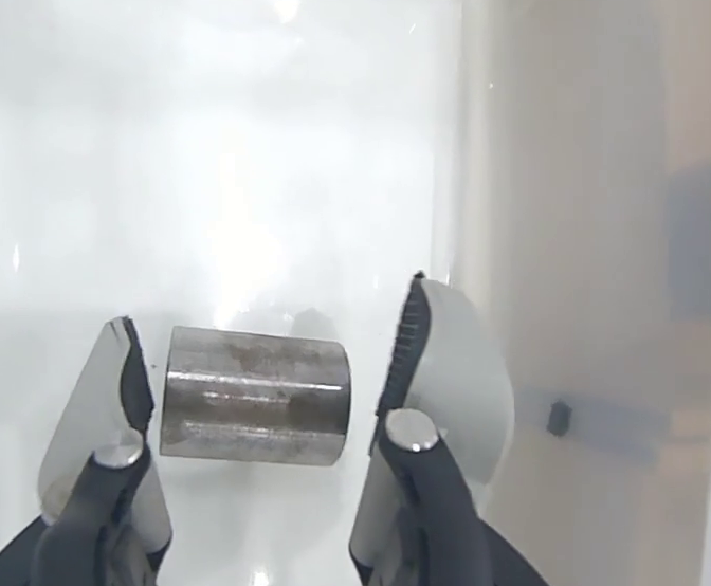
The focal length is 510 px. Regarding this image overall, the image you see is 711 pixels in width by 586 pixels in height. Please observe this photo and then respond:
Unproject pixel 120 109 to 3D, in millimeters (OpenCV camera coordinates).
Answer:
(-78, -60, 158)

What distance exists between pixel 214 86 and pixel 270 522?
149 millimetres

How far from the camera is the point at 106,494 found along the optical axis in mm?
73

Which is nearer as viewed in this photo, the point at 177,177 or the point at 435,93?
the point at 177,177

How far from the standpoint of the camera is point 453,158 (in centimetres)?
18.7

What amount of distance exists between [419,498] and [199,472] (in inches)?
4.22

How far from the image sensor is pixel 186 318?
162mm

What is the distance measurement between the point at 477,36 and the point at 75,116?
0.457ft

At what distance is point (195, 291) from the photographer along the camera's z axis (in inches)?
6.40

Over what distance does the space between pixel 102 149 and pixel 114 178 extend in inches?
0.39

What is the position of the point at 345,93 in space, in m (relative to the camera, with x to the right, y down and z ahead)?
(-0.005, -0.070, 0.180)

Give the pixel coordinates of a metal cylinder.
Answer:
(255,398)

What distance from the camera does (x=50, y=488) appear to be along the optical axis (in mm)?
79

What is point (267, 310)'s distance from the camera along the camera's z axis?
16.9 centimetres

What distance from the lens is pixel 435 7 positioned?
188 mm

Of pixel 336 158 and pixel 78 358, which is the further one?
pixel 336 158

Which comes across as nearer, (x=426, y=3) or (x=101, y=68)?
(x=101, y=68)

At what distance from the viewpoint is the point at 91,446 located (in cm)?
8.4
